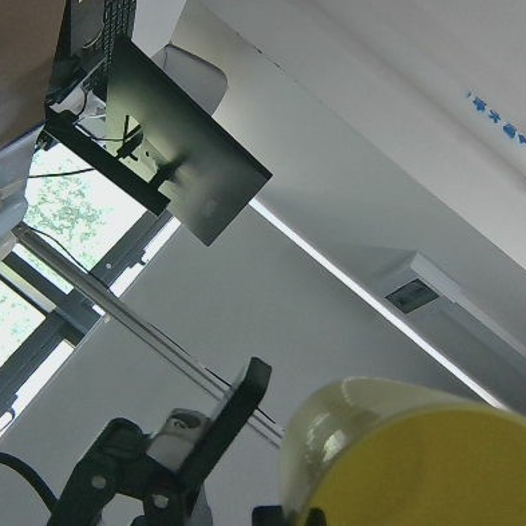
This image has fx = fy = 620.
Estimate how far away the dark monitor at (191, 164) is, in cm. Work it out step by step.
Real size: about 31.8 cm
Endpoints: (107, 84), (239, 210)
Size in pixels = sqrt((239 - 107)^2 + (210 - 84)^2) = 182 px
Depth = focal length * real size / size in pixels = 620 * 31.8 / 182 = 108.3 cm
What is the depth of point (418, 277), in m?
2.539
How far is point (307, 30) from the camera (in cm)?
242.3
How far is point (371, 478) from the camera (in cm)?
22.5
